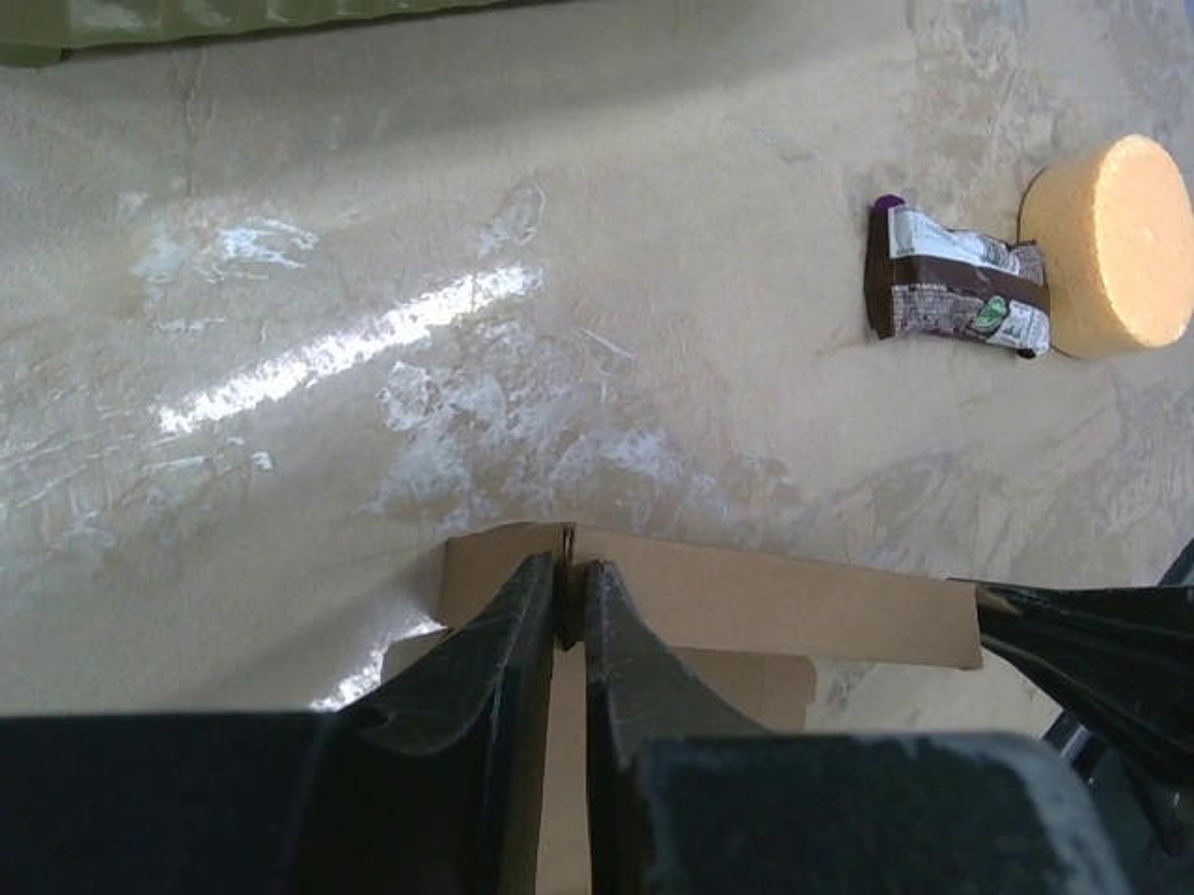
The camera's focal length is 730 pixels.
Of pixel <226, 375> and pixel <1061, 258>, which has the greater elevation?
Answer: Pixel <1061, 258>.
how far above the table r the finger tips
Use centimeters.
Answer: 7.9 centimetres.
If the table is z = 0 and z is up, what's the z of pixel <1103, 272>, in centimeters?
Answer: 3.9 centimetres.
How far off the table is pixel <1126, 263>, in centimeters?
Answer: 4.0 centimetres.
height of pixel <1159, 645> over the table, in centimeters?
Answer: 12.4 centimetres.
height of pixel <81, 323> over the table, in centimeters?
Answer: 0.0 centimetres.
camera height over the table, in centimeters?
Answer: 21.2 centimetres.
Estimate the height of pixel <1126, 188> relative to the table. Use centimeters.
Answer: 4.0 centimetres.
